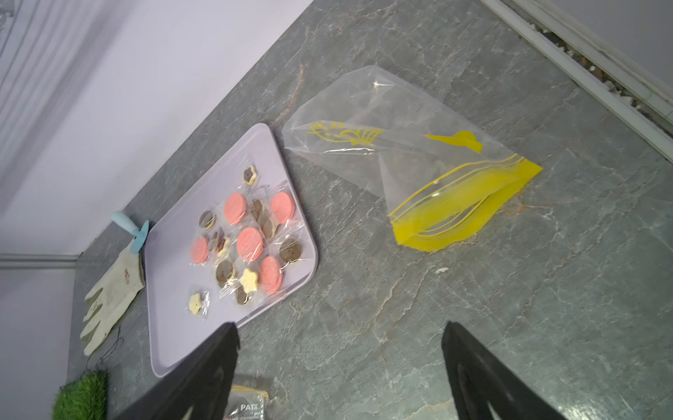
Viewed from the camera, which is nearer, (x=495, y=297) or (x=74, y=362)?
(x=495, y=297)

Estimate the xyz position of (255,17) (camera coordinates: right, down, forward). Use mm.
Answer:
(-144, -304, 411)

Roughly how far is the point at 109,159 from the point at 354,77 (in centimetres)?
57.2

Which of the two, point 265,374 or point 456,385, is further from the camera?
point 265,374

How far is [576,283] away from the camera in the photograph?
191 millimetres

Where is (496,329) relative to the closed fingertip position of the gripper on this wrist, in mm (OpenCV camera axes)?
(140, 53, 113)

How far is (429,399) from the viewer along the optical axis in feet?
0.727

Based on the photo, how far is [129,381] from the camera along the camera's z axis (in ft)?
1.493

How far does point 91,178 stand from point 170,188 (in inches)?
7.98

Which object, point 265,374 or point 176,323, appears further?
point 176,323

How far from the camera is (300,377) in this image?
28.7 cm

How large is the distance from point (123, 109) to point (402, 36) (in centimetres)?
52.0

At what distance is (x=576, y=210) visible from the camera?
20.0 centimetres

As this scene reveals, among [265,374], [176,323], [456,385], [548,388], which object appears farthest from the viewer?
[176,323]

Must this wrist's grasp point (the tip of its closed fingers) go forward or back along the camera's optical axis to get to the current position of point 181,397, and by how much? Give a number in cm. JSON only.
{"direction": "back", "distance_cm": 3.2}

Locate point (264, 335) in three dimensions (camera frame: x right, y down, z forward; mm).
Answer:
(-100, 169, 323)

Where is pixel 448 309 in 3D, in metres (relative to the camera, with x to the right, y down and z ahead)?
(0.108, 0.095, 0.229)

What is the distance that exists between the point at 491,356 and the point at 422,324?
7.07 inches

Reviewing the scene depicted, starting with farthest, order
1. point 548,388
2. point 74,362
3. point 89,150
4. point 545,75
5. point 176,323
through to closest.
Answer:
point 74,362, point 89,150, point 176,323, point 545,75, point 548,388

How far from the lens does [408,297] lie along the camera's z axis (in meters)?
0.247

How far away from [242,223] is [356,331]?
237mm

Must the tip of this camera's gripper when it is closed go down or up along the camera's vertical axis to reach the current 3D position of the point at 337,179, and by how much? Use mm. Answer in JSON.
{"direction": "up", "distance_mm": 81}

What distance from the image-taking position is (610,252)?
185 millimetres

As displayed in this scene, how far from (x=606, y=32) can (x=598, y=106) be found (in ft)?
0.225

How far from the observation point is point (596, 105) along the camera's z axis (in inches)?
8.17

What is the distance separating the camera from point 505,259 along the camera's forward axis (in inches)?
8.48

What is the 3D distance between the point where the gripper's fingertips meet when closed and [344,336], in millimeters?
199
